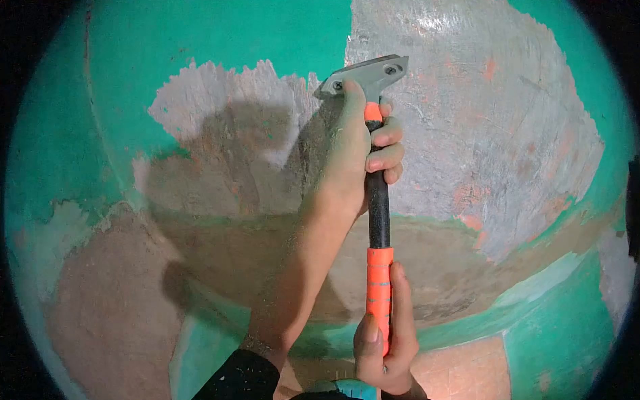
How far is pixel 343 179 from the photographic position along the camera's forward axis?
17.5 cm

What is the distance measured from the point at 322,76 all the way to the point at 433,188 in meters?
0.24

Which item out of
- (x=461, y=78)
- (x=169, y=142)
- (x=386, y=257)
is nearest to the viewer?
(x=386, y=257)

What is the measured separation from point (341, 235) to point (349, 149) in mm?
89

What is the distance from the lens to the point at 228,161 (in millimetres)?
307

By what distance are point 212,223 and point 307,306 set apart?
285 millimetres

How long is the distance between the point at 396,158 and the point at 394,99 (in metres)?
0.10

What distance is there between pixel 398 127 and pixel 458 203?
245 mm

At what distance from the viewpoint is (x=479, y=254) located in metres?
0.41

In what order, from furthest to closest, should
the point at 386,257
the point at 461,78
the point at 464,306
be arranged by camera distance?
the point at 464,306 > the point at 461,78 > the point at 386,257

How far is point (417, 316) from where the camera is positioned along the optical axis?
65.5 cm

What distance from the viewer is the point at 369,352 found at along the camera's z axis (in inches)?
5.63

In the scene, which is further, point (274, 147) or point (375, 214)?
point (274, 147)

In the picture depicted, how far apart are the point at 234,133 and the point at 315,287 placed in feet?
0.78

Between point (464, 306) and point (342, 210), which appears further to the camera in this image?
point (464, 306)

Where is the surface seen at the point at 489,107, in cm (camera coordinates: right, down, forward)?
(24.3, -13.8, 20.4)

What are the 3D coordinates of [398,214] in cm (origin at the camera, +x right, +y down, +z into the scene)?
(13.9, 2.6, 35.1)

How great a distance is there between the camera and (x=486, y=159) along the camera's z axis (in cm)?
25.7

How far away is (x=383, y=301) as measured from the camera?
0.536 feet

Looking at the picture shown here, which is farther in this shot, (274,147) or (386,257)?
(274,147)

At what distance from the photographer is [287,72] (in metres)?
0.22

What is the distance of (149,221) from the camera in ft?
1.36

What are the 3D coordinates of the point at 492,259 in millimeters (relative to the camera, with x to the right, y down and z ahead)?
(484, 160, 419)
